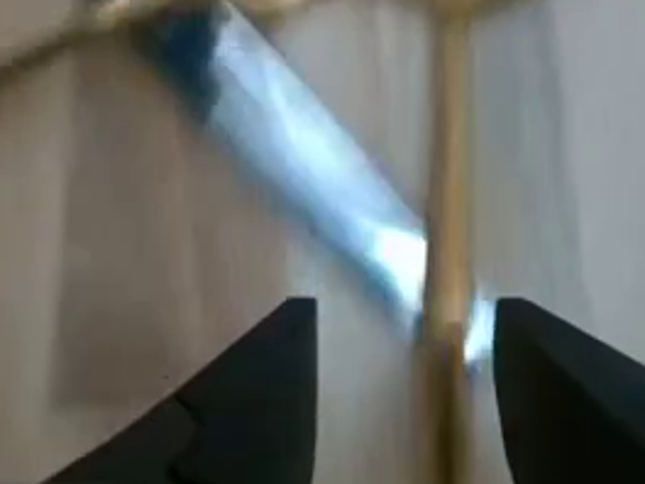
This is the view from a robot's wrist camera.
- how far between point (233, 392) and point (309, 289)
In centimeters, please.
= 4.8
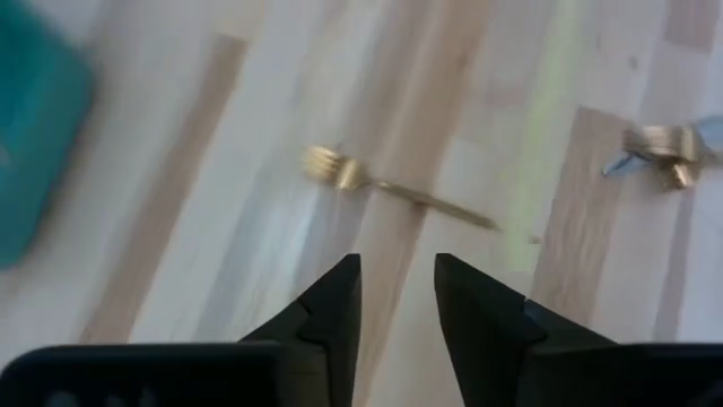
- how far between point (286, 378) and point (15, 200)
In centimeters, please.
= 31.0
